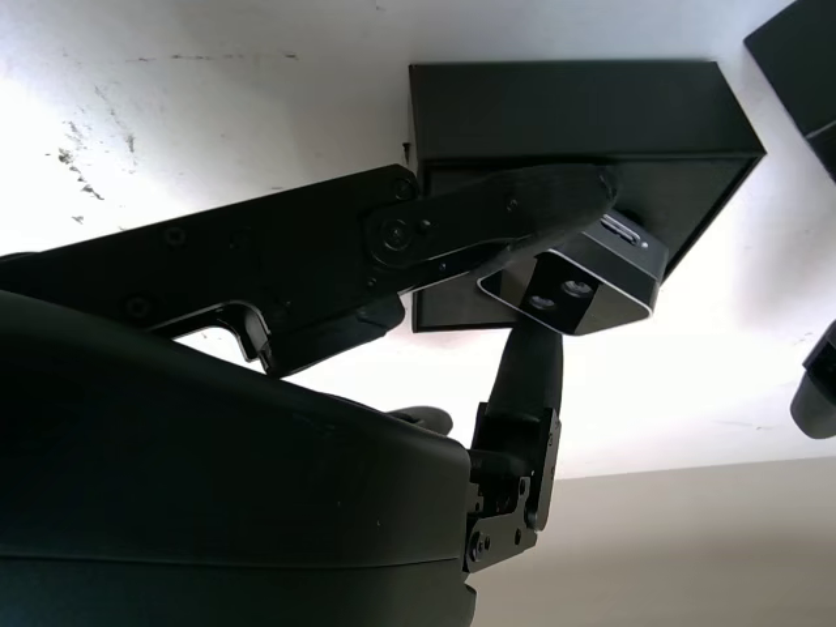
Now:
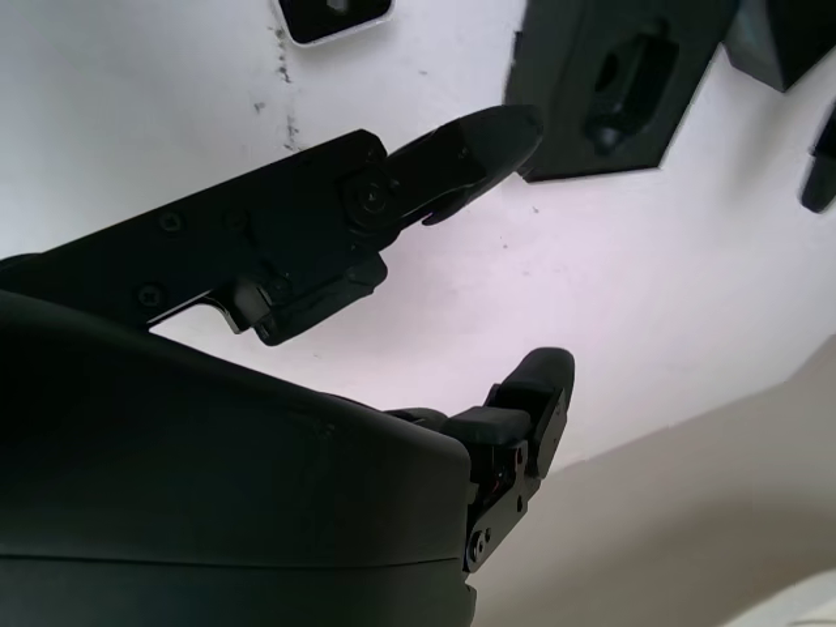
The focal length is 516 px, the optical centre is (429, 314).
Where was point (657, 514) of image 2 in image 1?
[697, 545]
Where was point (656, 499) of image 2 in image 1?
[701, 530]
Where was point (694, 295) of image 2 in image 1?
[767, 373]
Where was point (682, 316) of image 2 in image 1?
[750, 388]
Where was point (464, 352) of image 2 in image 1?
[437, 402]
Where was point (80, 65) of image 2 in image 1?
out of view
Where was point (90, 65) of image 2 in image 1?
out of view
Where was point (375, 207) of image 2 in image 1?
on the gripper
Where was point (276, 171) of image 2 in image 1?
on the gripper
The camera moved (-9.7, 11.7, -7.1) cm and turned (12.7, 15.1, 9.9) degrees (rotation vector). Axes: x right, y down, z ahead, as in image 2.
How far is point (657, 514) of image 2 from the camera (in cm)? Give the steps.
Match in image 1: (697, 545)
Lens distortion: small
Corrected for the turn = (697, 545) rotated by (-12.7, -15.1, -9.9) degrees = (607, 622)
Disparity in y = 622 - 514 = 108 px
Pixels from centre = 622 - 314 = 308 px
Depth = (focal length * move down - pixels from centre * move ahead) / disparity = (516 * 11.7 - 308 * (-7.1)) / 108 = (6037.2 - (-2186.8)) / 108 = 8224 / 108 = 76.1 cm
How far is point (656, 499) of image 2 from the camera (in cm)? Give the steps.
Match in image 1: (701, 530)
Lens distortion: small
Corrected for the turn = (701, 530) rotated by (-12.7, -15.1, -9.9) degrees = (606, 605)
Disparity in y = 605 - 499 = 106 px
Pixels from centre = 605 - 314 = 291 px
Depth = (focal length * move down - pixels from centre * move ahead) / disparity = (516 * 11.7 - 291 * (-7.1)) / 106 = (6037.2 - (-2066.1)) / 106 = 8103.3 / 106 = 76.4 cm
